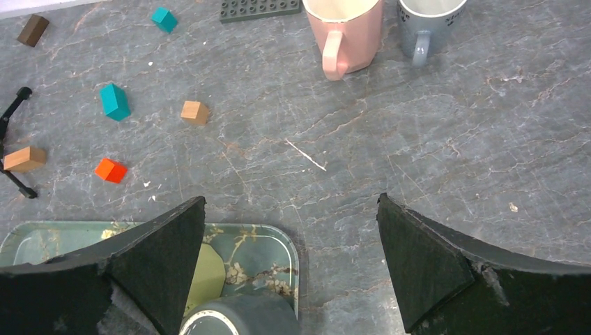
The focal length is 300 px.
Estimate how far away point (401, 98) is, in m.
0.37
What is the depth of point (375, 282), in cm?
32.1
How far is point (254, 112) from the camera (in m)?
0.41
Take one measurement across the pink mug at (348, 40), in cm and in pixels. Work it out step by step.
Physical size: about 7.2 cm
Endpoints: (316, 40), (380, 40)
Size in pixels = 380 - 316 = 64 px
